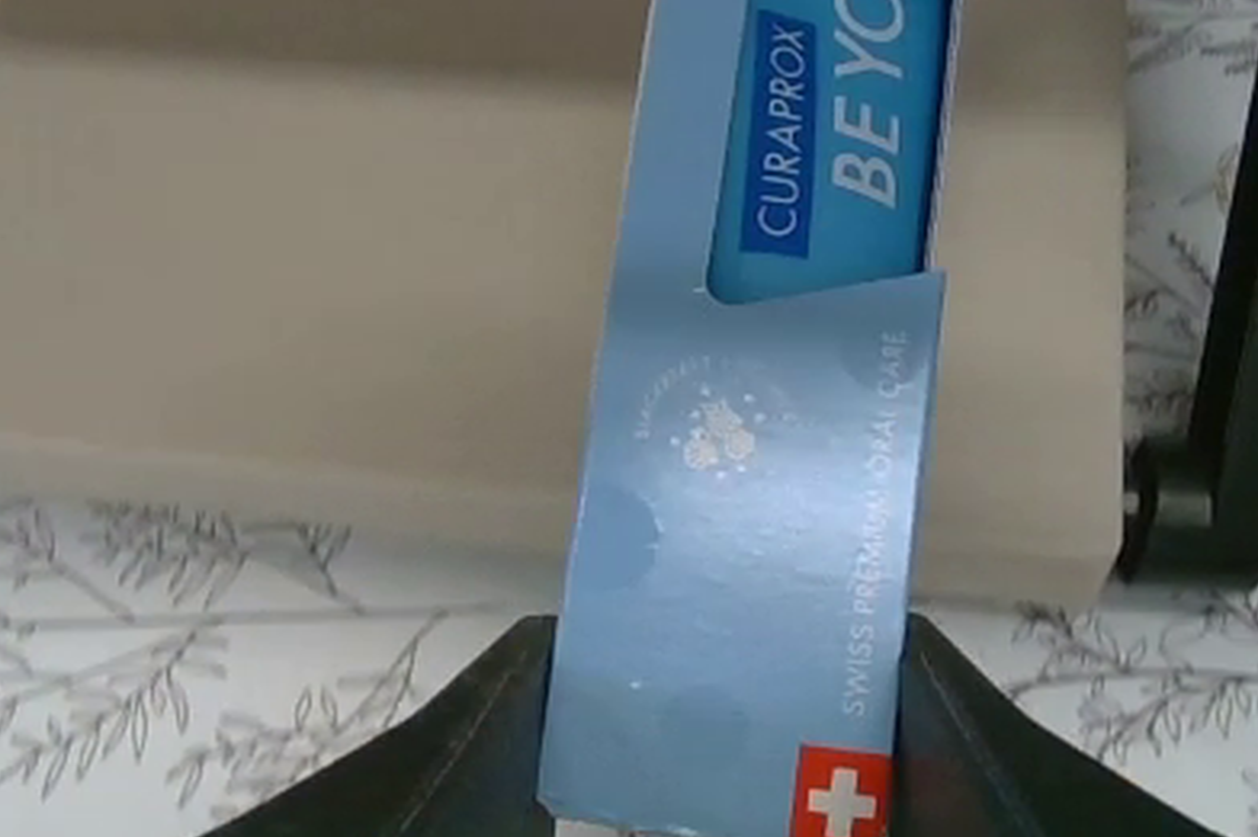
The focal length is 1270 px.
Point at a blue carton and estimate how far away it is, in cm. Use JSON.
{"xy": [736, 607], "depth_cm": 13.0}
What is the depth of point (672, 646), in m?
0.129
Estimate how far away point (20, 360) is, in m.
0.221
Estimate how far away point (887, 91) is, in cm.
15.0
